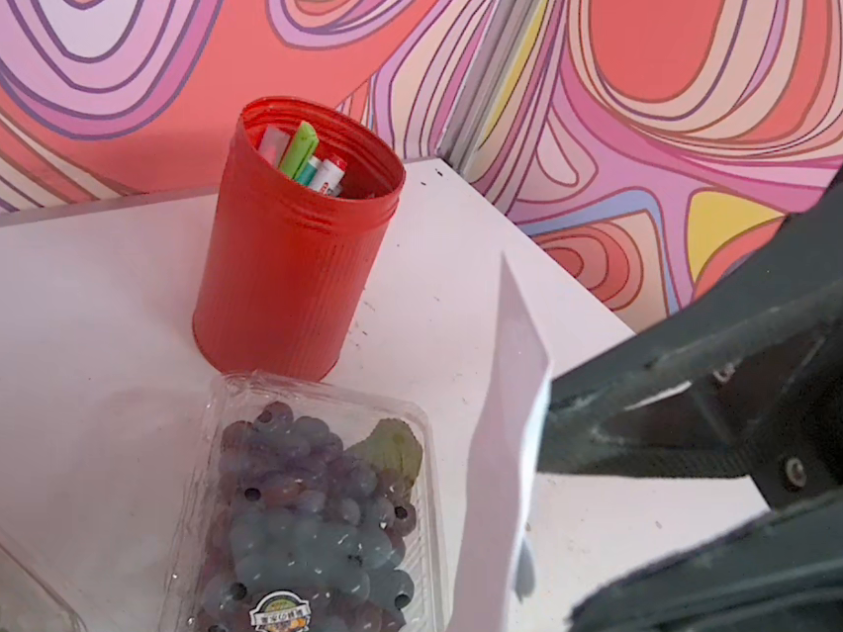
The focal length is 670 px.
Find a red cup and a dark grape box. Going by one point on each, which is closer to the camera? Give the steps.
Red cup: pixel (295, 243), depth ≈ 40.2 cm
Dark grape box: pixel (302, 618), depth ≈ 29.3 cm
Compare the depths: 29.3 < 40.2
Closer to the camera: dark grape box
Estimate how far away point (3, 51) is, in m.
0.436
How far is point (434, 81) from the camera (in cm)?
78.8
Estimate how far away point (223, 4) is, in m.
0.530
